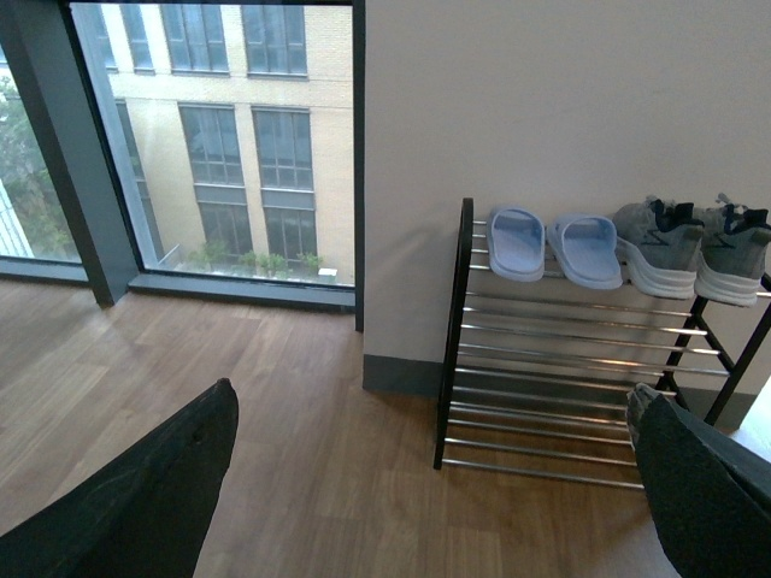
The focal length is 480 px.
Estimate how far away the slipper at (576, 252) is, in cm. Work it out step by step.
Real span ≈ 9.5 cm
Endpoints: (556, 255), (614, 248)
Apparent span = √((614 − 556)² + (255 − 248)²) = 58 px
Distance from the camera = focal length × real span ÷ apparent span = 480 × 9.5 ÷ 58 = 78.6 cm
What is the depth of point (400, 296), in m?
0.99
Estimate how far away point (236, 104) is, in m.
1.33
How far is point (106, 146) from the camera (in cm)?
142.5
